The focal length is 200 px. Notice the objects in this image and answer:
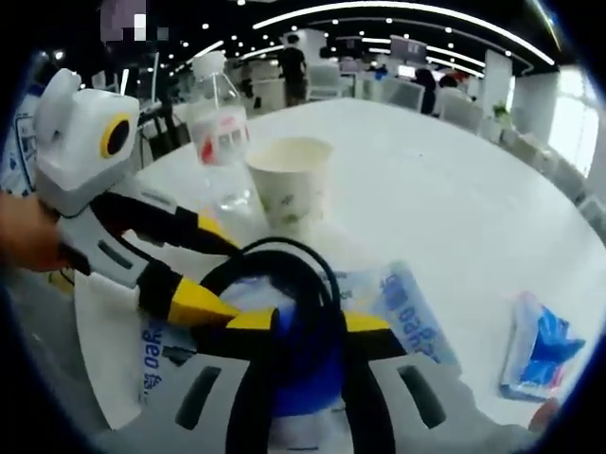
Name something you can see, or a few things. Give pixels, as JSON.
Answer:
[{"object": "small blue wrapper", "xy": [540, 345]}]

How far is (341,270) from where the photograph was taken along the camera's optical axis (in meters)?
0.160

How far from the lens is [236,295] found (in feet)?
0.456

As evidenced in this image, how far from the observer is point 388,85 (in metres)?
1.643

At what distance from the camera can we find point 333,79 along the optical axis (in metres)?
2.072

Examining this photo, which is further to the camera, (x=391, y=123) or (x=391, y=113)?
(x=391, y=113)

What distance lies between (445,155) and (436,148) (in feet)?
0.132

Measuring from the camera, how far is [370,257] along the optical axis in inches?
6.65

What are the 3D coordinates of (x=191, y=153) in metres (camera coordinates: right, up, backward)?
(-0.262, 0.161, -0.386)

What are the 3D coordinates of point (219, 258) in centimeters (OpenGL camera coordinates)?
(-8.1, -3.2, -17.3)

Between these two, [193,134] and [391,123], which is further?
[391,123]

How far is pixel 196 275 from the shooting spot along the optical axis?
0.517 ft

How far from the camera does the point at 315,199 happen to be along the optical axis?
0.507 ft

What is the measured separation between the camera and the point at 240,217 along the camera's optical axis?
21.5cm

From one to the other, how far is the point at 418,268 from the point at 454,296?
0.044 m

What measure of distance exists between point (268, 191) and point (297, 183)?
23mm

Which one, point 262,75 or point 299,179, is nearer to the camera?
point 299,179
